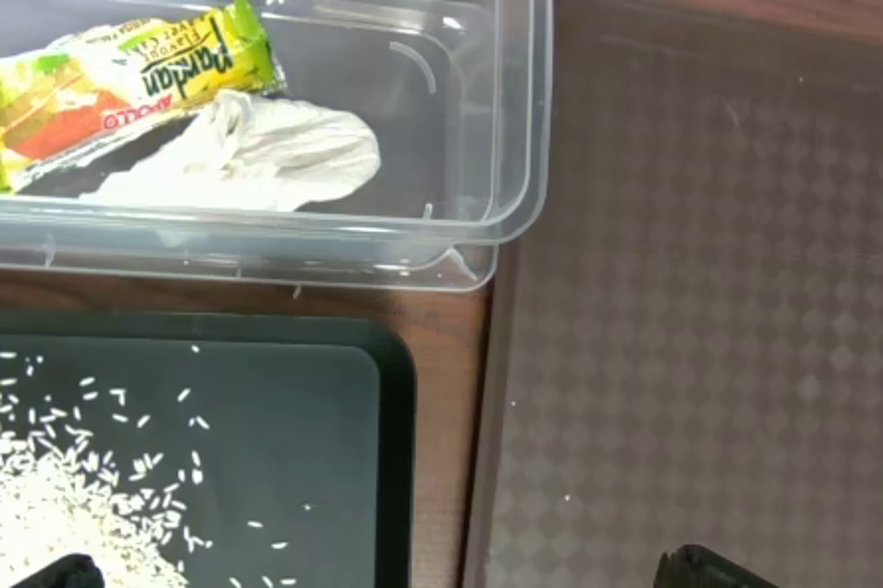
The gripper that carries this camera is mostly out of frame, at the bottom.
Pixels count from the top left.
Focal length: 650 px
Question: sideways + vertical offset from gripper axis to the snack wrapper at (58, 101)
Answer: 13.6 centimeters to the left, then 5.0 centimeters up.

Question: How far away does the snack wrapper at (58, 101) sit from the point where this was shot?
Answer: 27.2 centimeters.

